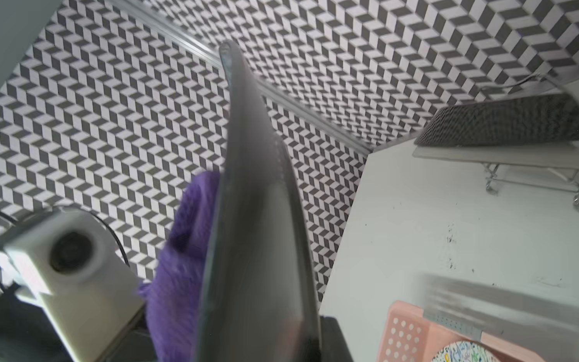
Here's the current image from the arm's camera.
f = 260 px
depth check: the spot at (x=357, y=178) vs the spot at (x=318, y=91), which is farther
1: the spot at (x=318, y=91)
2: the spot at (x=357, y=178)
2: the spot at (x=357, y=178)
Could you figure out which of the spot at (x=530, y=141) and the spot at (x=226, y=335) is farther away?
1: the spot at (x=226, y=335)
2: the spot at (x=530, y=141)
2: the spot at (x=530, y=141)
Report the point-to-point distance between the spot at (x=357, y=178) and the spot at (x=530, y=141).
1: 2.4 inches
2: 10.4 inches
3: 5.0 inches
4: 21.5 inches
4: 21.5 inches
